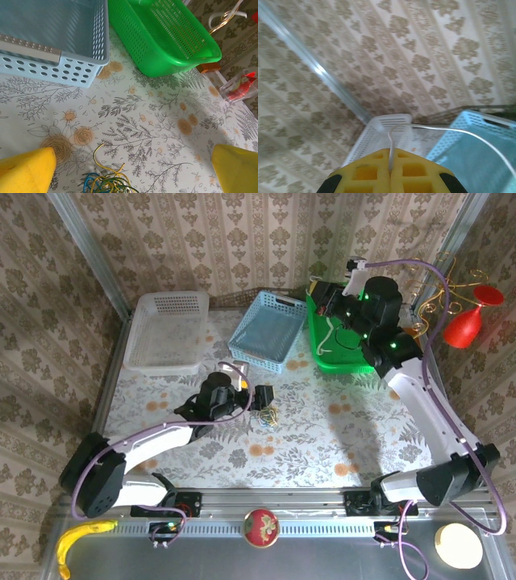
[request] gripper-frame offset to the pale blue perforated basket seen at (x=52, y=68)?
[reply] Left 0.115 m; up 0.010 m; forward 0.151 m.
